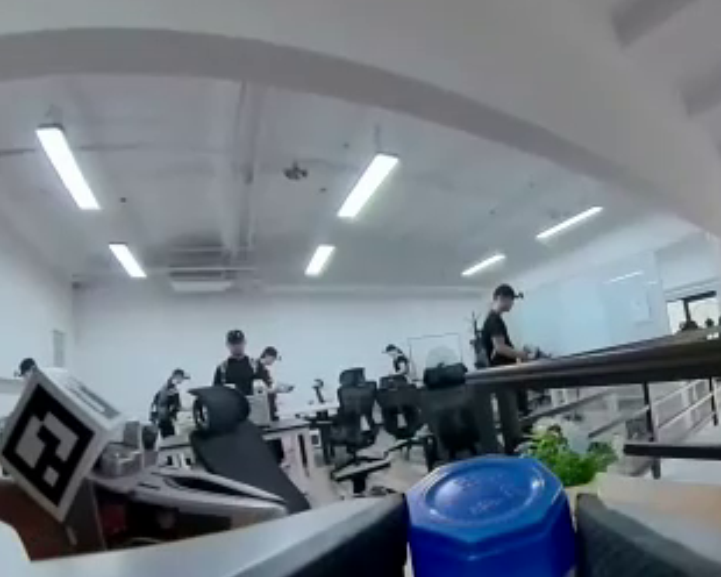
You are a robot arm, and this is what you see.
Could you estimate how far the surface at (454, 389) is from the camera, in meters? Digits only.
2.449
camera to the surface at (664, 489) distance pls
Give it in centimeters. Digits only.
39.3
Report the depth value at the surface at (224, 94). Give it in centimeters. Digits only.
294.2
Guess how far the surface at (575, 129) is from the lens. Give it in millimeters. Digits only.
1669
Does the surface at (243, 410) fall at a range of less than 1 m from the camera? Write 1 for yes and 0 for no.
0
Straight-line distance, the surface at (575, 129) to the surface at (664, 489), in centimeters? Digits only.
194.2
